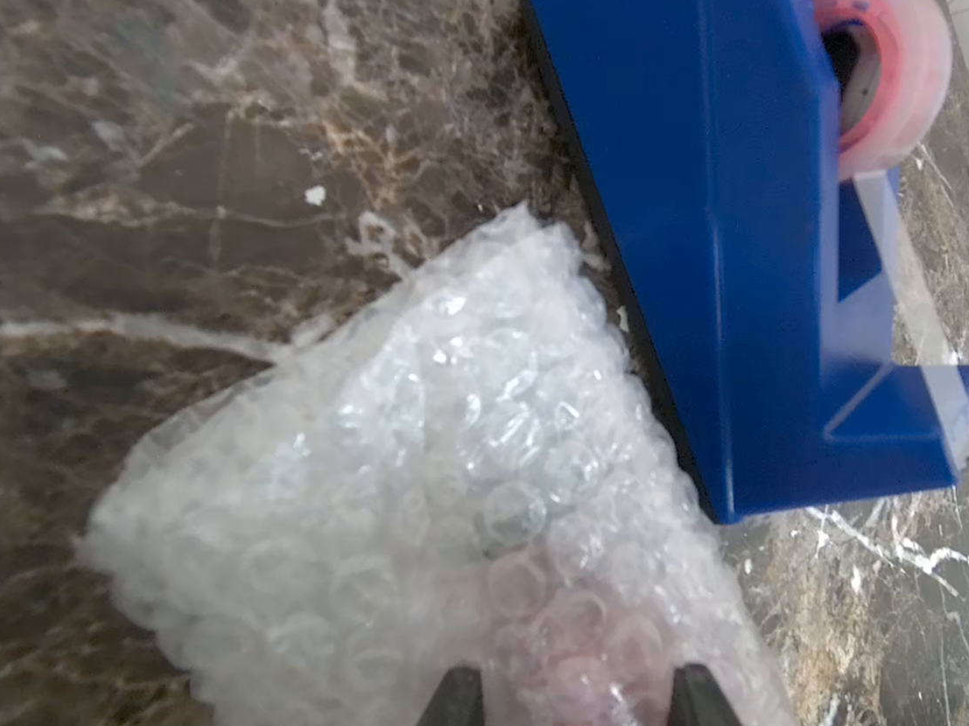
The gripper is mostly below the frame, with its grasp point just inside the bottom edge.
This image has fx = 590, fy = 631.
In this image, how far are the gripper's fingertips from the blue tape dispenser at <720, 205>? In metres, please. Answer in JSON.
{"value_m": 0.103}
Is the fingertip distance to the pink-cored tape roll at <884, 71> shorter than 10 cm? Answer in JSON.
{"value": false}
